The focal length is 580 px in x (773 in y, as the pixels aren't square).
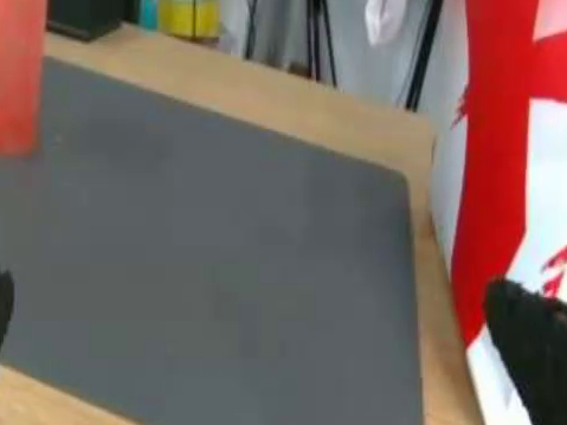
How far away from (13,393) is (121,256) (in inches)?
4.76

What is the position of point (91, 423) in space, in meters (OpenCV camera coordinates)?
(-0.088, 0.072, 0.250)

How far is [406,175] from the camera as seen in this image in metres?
0.60

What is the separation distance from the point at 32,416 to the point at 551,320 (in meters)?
0.22

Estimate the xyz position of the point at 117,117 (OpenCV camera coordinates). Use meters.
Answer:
(-0.153, -0.065, 0.520)

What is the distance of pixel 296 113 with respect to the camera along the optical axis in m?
0.66

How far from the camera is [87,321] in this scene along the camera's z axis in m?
0.31

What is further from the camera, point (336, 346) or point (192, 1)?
point (192, 1)

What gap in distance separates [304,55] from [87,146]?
2.39 meters

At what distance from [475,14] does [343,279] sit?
0.15 m

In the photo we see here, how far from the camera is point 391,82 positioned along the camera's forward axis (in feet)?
9.00

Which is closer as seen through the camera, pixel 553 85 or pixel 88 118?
pixel 553 85

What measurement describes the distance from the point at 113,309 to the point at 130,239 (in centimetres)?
6.5

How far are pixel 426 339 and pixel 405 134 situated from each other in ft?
1.14

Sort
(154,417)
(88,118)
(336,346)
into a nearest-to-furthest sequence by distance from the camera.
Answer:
(154,417), (336,346), (88,118)

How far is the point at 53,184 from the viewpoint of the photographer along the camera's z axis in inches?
16.08

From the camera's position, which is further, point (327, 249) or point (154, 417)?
point (327, 249)

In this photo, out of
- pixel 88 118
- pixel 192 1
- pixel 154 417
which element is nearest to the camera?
pixel 154 417

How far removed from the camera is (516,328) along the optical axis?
122 millimetres

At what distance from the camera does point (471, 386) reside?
0.35 metres

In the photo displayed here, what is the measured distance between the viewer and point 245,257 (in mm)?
405

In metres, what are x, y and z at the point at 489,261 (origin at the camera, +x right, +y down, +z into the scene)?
(0.102, 0.019, 0.304)

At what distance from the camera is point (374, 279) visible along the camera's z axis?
425mm
